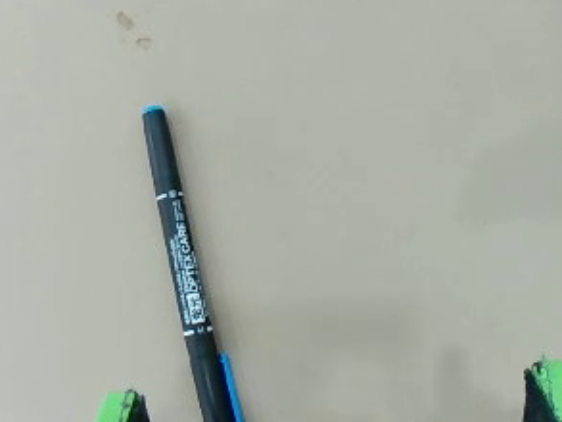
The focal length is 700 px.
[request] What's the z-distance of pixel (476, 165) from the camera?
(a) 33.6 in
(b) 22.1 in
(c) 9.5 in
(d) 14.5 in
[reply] (c)
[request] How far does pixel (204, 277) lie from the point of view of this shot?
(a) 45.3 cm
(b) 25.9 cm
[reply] (b)
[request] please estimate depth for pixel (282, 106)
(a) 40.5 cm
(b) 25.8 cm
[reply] (b)
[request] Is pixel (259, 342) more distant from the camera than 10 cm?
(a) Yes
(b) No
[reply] (a)
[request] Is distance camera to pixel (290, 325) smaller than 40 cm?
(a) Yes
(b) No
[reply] (a)
